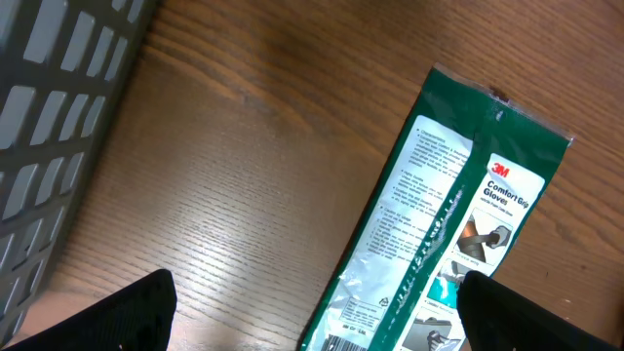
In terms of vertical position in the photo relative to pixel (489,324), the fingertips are further up.
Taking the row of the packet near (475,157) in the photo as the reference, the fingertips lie below it.
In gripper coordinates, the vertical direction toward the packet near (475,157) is down.
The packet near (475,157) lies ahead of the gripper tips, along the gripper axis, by 16.9cm.
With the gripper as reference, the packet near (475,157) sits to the right.
